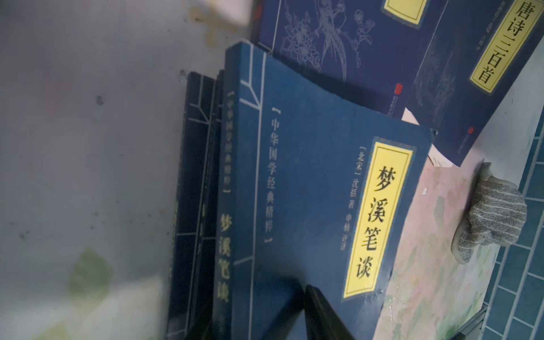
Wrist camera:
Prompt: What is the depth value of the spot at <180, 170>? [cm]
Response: approx. 9.1 centimetres

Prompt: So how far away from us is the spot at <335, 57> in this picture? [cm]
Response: approx. 12.3 centimetres

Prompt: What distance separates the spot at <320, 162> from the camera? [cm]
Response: approx. 8.6 centimetres

